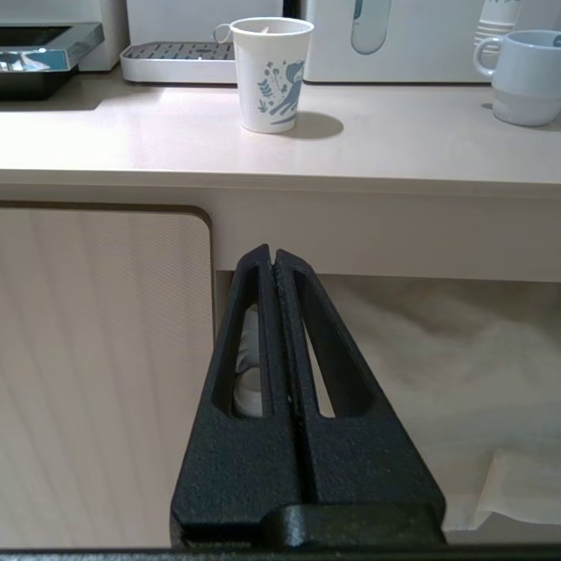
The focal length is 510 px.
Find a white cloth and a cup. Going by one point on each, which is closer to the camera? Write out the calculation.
White cloth: at (552, 380), depth: about 68.2 cm
Cup: at (534, 75), depth: about 46.8 cm
Depths: 46.8 < 68.2
Closer to the camera: cup
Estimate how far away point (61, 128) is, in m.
0.50
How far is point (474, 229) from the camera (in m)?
0.44
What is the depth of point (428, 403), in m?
0.71
